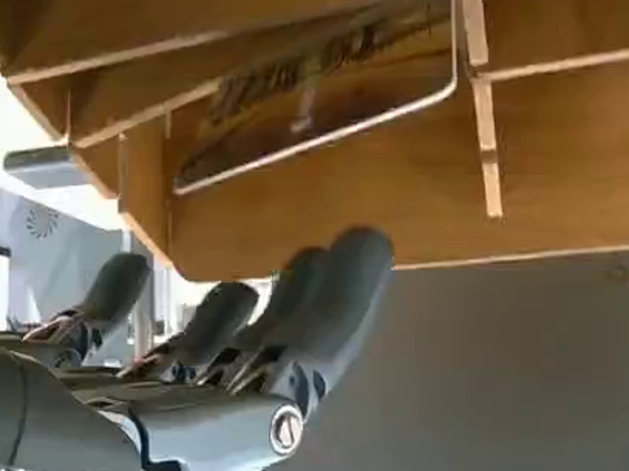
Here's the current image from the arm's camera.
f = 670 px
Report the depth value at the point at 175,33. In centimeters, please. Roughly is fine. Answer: Approx. 14 centimeters
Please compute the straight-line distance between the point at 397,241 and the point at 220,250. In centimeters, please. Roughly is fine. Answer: Approx. 5 centimeters
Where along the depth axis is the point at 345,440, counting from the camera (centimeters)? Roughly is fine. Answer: Approx. 29 centimeters
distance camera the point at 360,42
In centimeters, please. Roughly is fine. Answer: Approx. 13 centimeters
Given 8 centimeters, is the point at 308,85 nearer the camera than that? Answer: No
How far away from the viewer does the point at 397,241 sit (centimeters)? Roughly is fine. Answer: Approx. 19 centimeters
